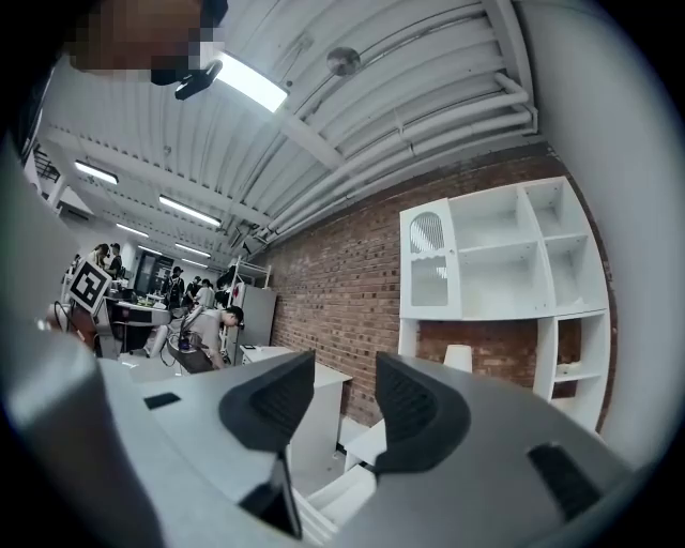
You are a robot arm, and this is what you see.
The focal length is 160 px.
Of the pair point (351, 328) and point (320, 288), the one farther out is point (320, 288).
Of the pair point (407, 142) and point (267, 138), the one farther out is point (267, 138).
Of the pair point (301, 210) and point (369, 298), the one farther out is point (301, 210).
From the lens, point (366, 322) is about 132 cm away.
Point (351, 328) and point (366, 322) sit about 17 cm from each other.
